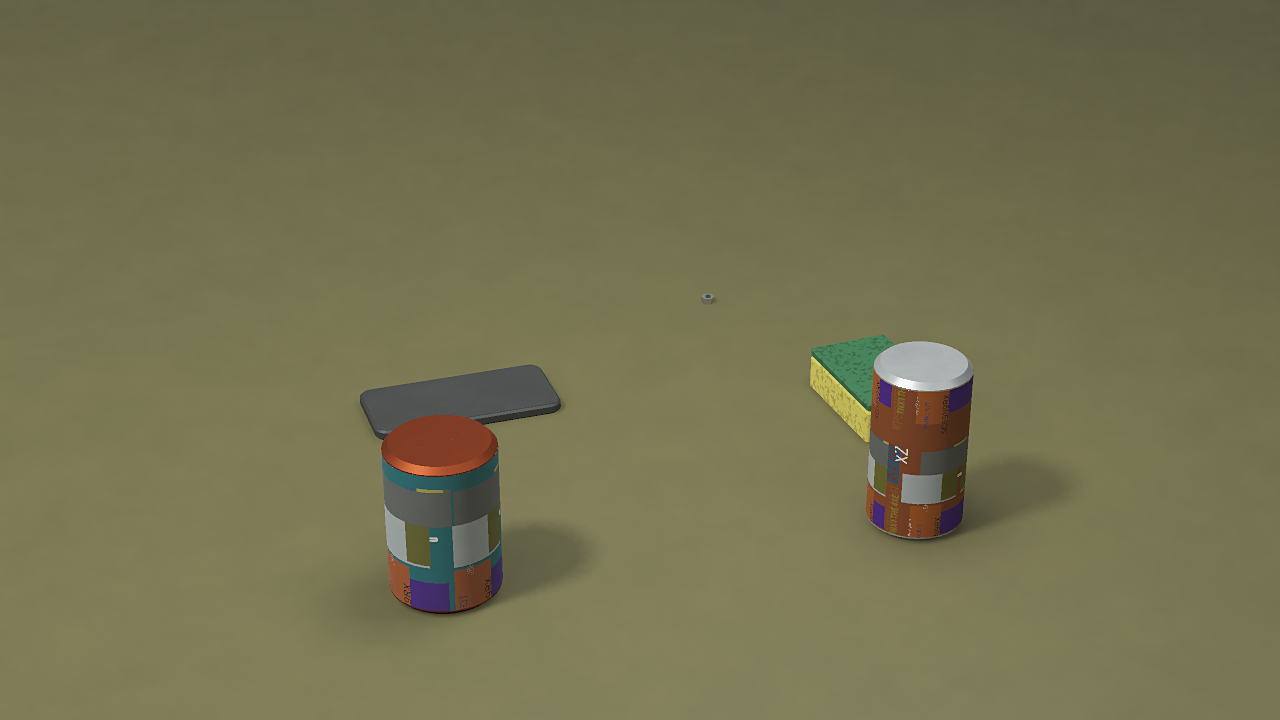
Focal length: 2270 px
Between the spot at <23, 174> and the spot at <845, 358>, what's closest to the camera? spot at <845, 358>
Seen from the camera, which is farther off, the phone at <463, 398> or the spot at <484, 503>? phone at <463, 398>
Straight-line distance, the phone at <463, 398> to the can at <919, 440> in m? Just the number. 0.37
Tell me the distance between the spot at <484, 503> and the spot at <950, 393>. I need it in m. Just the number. 0.31
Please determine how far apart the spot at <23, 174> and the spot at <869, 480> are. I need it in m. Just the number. 0.94
